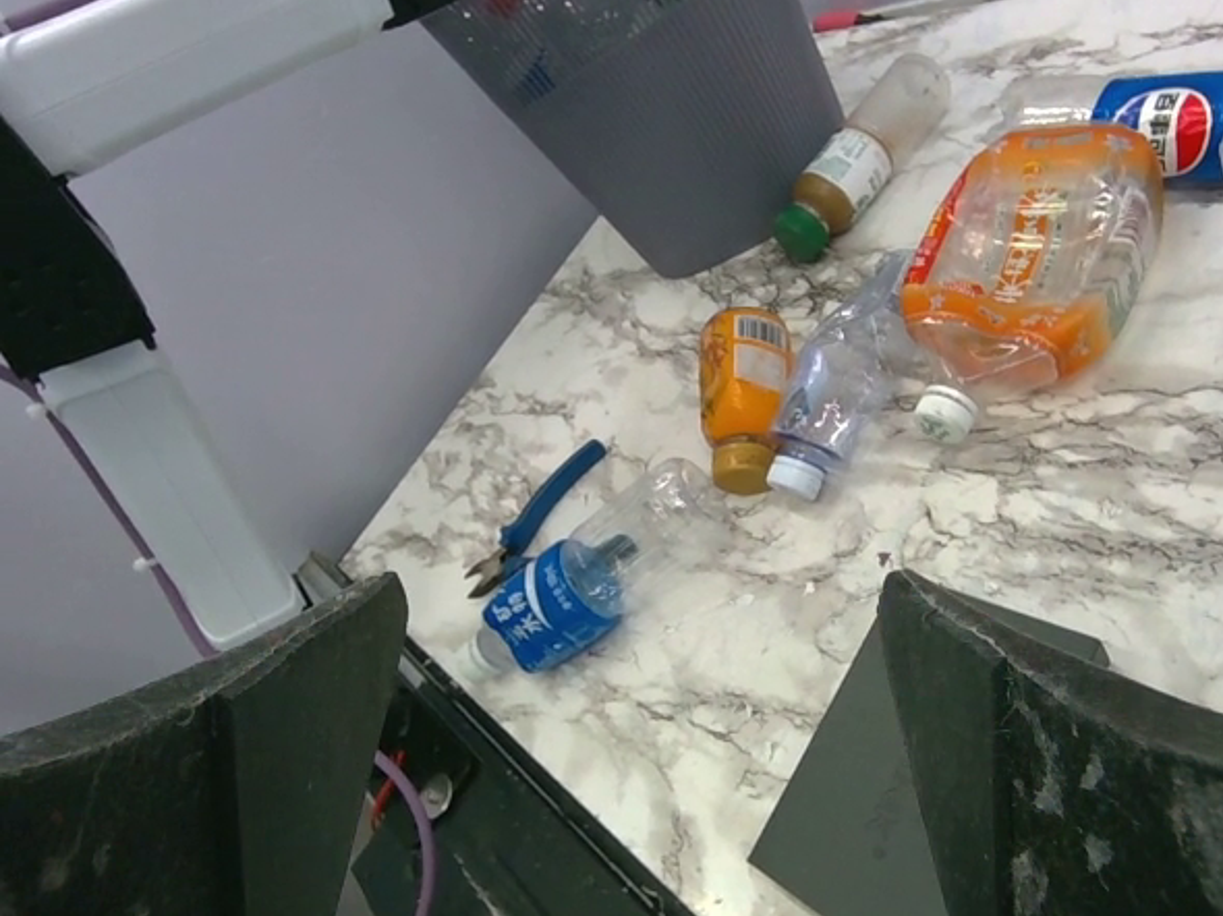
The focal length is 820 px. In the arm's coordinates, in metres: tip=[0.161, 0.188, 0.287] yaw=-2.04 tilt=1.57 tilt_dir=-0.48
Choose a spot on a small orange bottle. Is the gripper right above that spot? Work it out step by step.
Small orange bottle: at (743, 340)
Spot straight below the gripper: (1027, 905)
Gap right in the image ≈ -0.066 m
Gap up in the image ≈ 0.327 m
Image right, in the arm's axes = (cos(yaw), sin(yaw)) = (cos(-2.04), sin(-2.04)) = (-0.452, -0.892)
Image up, in the arm's axes = (-sin(yaw), cos(yaw)) = (0.892, -0.452)
Move = gap right × image right + gap up × image up = -0.066 × (-0.452, -0.892) + 0.327 × (0.892, -0.452) = (0.322, -0.089) m
Goal = tip + move = (0.161, 0.188) + (0.322, -0.089) = (0.483, 0.099) m
Distance to move = √(0.322² + (-0.089)²) = 0.334 m
Lined up (within 0.02 m)? 0.334 ≥ 0.02, so no
